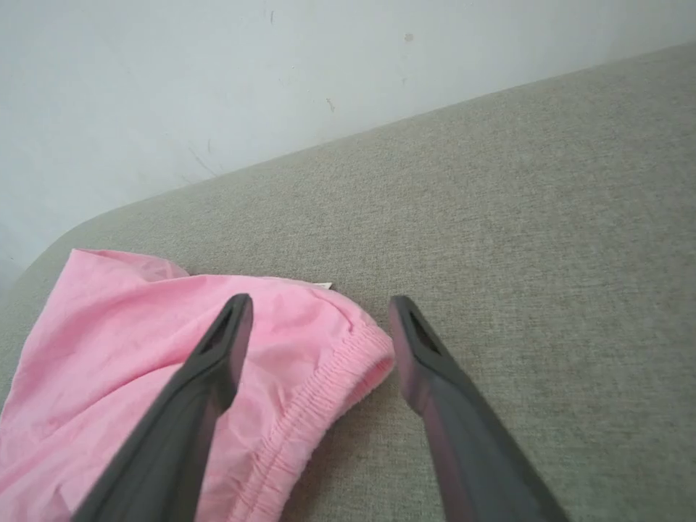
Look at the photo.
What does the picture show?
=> A gripper with two dark fingers is over a pink garment with a gathered elastic edge, lying on a grey-green fabric surface beside a pale wall.
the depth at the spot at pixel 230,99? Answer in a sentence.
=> The spot at pixel 230,99 sits about 0.529m away.
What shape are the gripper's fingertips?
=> Narrow with rounded ends
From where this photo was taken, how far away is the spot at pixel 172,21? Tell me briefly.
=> Depth: 0.453m.
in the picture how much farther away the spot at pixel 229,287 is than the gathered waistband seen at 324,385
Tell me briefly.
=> Something like 0.071m.
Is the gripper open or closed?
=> Open
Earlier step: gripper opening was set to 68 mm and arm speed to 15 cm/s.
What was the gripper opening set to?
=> 68 mm
